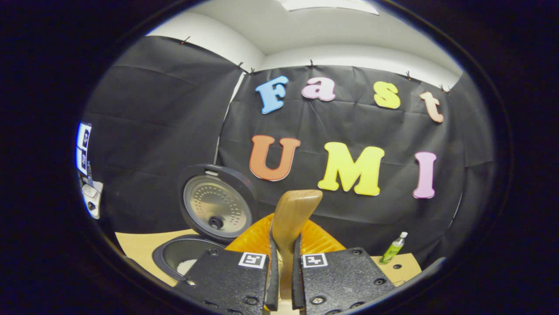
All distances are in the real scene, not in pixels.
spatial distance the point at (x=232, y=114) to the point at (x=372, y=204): 47 inches
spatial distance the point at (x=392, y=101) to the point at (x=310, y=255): 42 inches
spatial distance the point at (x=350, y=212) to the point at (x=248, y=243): 29 inches
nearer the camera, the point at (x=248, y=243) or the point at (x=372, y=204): the point at (x=248, y=243)
